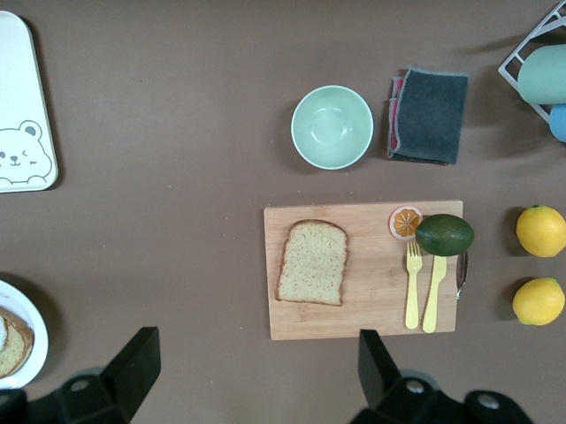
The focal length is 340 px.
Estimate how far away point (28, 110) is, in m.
0.534
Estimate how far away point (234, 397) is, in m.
0.642
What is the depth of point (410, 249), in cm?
56.9
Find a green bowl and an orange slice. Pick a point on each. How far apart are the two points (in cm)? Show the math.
Green bowl: pixel (332, 121), depth ≈ 53.2 cm
Orange slice: pixel (405, 218), depth ≈ 55.9 cm
Offset in the image plane ≈ 19.5 cm
Depth offset = 55.9 − 53.2 = 2.7 cm
Distance = √(offset in the image plane² + depth offset²) = √(19.5² + 2.7²) = 19.7 cm
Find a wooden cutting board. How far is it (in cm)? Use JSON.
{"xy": [374, 284], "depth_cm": 58.6}
